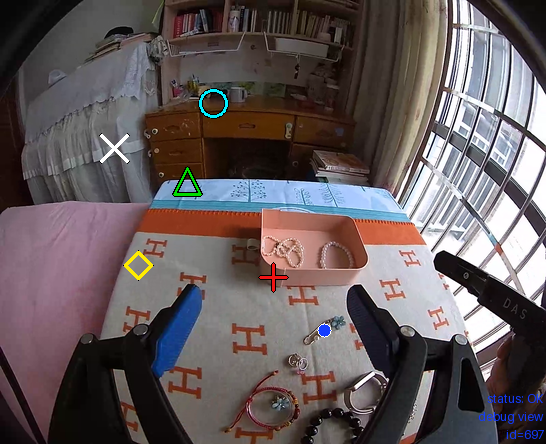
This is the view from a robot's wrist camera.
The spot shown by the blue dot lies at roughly 0.270 metres from the camera.
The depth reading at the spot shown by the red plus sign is 0.307 metres.
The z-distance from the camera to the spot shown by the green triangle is 0.518 metres.
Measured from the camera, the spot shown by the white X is 0.901 metres away.
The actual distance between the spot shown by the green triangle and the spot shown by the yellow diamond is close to 0.280 metres.
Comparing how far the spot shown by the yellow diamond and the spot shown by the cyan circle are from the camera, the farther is the spot shown by the cyan circle.
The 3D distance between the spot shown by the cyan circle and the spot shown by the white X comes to 0.648 metres.
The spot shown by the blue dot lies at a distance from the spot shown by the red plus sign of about 0.110 metres.
